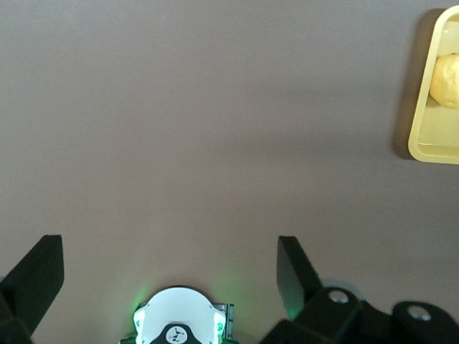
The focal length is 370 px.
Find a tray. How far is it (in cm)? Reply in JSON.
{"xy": [449, 136], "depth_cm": 64.2}
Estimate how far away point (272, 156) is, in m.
0.66
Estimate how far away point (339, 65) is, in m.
0.62
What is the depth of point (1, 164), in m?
0.69
